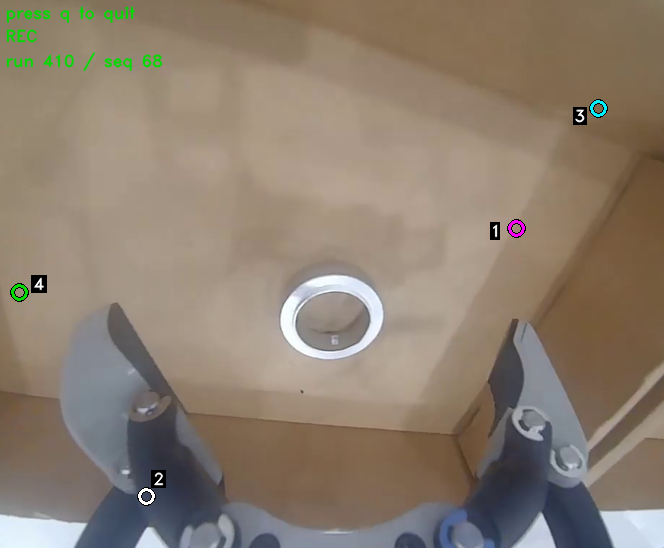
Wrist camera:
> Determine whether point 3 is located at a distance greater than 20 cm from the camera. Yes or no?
no
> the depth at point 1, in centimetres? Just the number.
16.7
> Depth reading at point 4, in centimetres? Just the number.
15.9
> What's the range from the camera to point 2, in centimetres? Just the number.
6.1
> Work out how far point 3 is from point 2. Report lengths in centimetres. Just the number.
18.7
